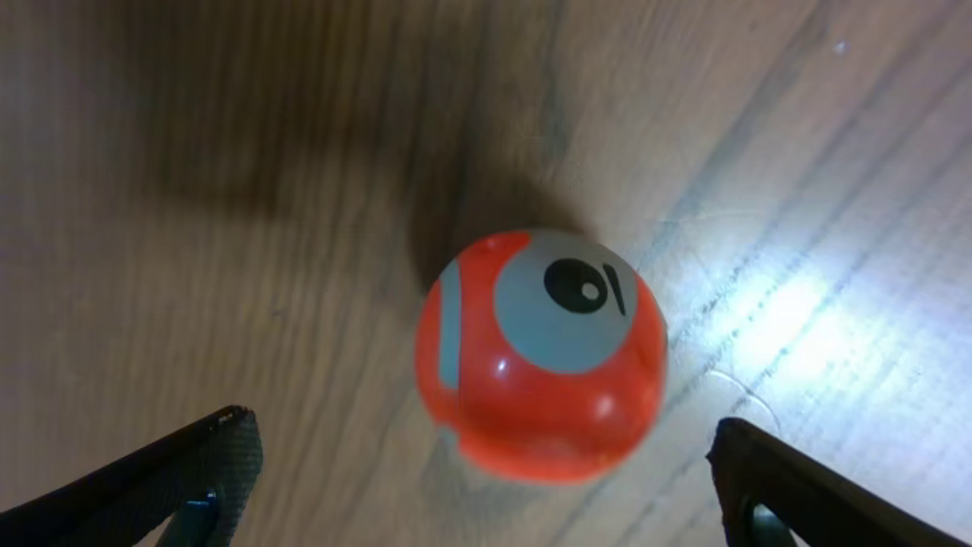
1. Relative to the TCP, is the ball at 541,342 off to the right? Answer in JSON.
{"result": true}
